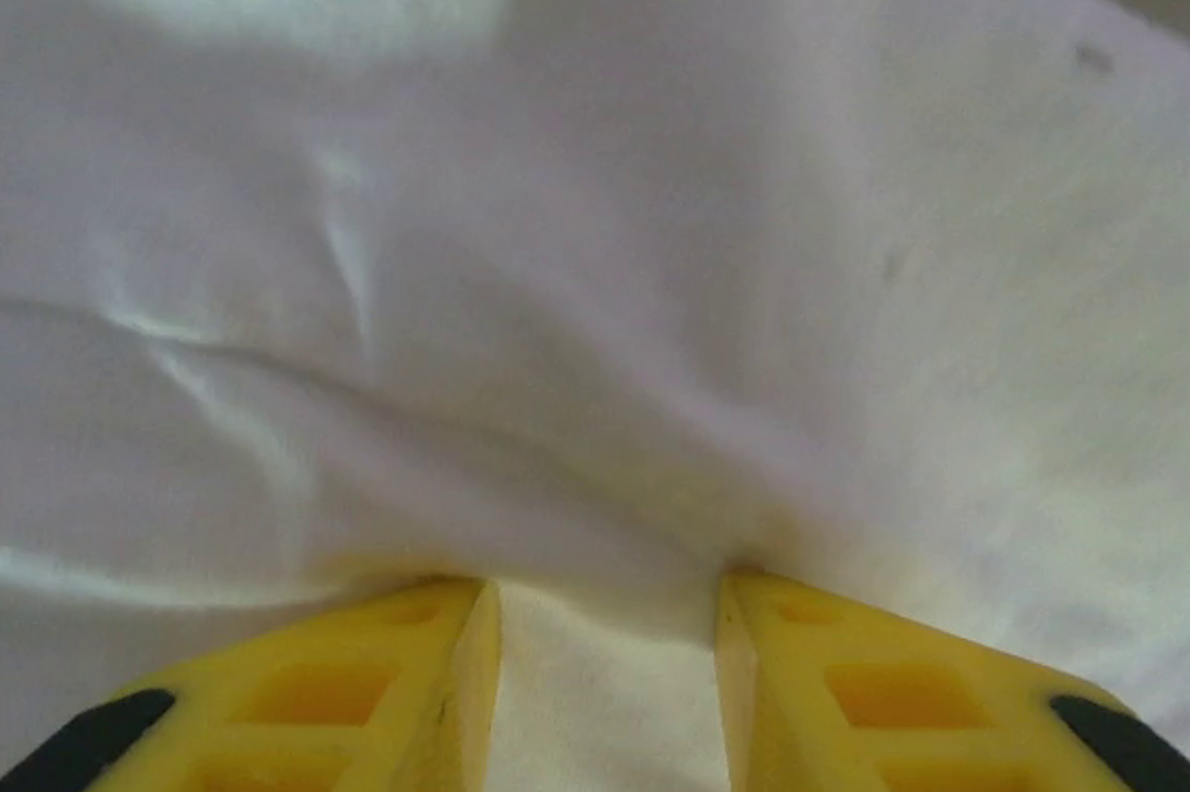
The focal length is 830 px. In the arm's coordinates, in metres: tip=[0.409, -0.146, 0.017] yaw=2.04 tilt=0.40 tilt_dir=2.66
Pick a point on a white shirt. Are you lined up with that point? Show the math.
White shirt: at (618, 175)
Spot straight below the gripper: (601, 551)
Offset right in the image ≈ 0.002 m
Offset up in the image ≈ 0.043 m
Image right, in the arm's axes = (cos(yaw), sin(yaw)) = (cos(2.04), sin(2.04)) = (-0.452, 0.892)
Image up, in the arm's axes = (-sin(yaw), cos(yaw)) = (-0.892, -0.452)
Move = offset right · image right + offset up · image up = 0.002 · (-0.452, 0.892) + 0.043 · (-0.892, -0.452) = (-0.039, -0.018) m
Goal = tip + move = (0.409, -0.146) + (-0.039, -0.018) = (0.370, -0.164) m
Distance to move = √((-0.039)² + (-0.018)²) = 0.043 m
Lined up (within 0.02 m)? 0.043 ≥ 0.02, so no
